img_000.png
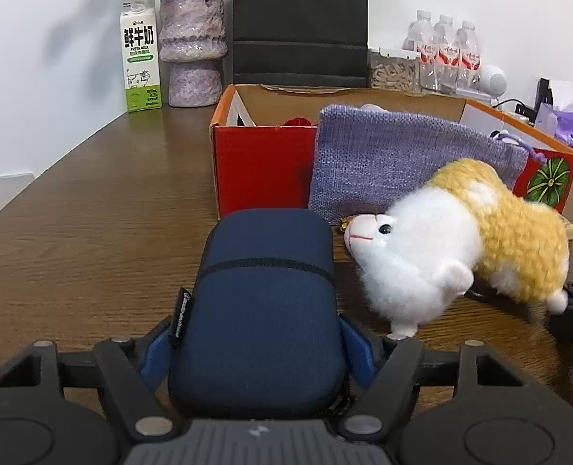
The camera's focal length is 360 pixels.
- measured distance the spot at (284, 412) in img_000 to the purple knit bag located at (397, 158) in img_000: 160 mm
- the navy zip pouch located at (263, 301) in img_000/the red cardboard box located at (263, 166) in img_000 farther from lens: the red cardboard box
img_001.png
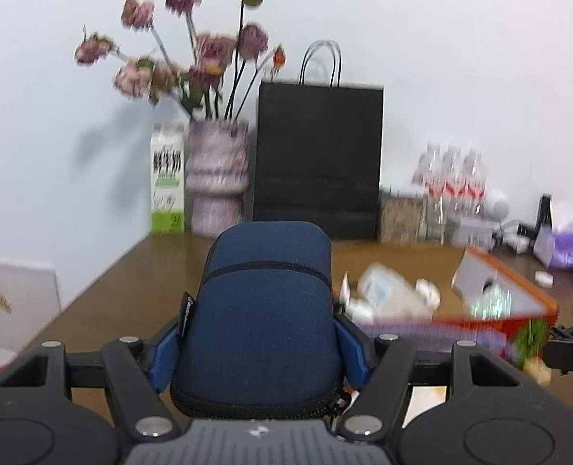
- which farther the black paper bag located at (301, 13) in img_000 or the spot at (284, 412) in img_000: the black paper bag located at (301, 13) in img_000
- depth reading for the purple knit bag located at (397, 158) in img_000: 208 mm
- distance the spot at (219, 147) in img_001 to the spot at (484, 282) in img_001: 528 mm
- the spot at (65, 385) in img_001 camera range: 69 mm
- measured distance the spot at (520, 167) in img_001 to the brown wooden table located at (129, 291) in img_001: 972 mm
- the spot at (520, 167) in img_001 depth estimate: 820 mm
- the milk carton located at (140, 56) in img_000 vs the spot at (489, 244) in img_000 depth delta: 431 mm
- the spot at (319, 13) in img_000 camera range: 573 mm
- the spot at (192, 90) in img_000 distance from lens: 632 mm
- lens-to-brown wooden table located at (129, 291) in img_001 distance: 454 mm
